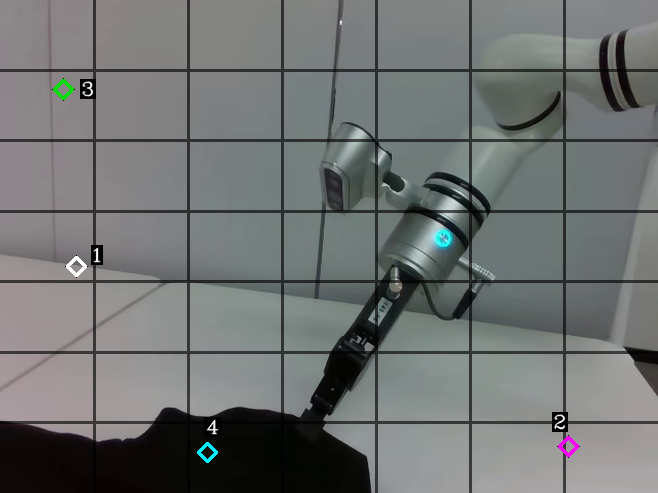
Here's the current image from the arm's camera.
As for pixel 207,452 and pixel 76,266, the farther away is pixel 76,266.
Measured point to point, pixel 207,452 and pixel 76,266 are 49 centimeters apart.
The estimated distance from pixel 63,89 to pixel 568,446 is 71 centimeters.
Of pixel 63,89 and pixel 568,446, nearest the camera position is pixel 568,446.
